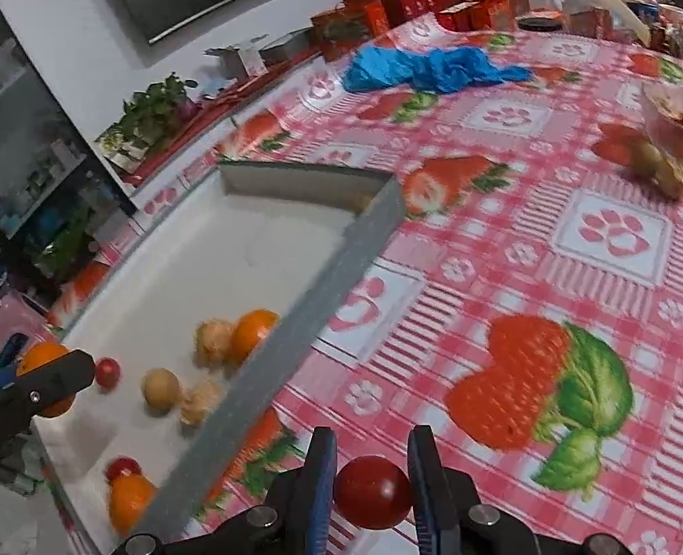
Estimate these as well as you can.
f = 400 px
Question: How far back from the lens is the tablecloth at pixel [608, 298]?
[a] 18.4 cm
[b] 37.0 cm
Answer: a

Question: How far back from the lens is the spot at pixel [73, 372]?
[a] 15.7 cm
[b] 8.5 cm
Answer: a

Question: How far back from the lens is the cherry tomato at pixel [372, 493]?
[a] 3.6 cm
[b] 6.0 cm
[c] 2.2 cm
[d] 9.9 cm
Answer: d

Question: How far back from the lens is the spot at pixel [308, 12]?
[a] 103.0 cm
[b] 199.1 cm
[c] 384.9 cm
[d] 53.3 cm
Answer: b

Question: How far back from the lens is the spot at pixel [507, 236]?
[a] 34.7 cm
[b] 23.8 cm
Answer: b

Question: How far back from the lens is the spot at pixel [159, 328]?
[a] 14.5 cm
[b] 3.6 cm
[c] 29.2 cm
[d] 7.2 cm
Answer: c

